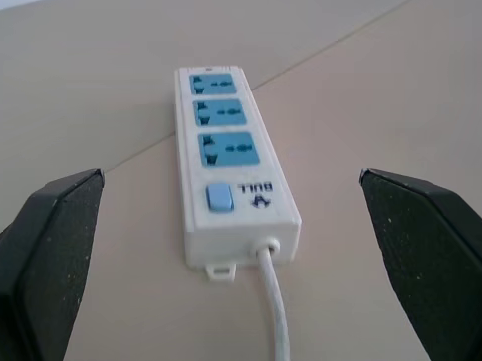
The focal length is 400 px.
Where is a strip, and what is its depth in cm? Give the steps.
Pixel: (232, 161)
Opposite edges: (180, 169), (277, 162)
Span in pixels = sqrt((277 - 180)^2 + (169 - 162)^2) = 97 px
Real span: about 5.5 cm
Depth = focal length * real span / span in pixels = 400 * 5.5 / 97 = 22.7 cm
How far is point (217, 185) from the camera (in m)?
0.206
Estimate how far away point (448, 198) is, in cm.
7.5
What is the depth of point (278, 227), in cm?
19.0
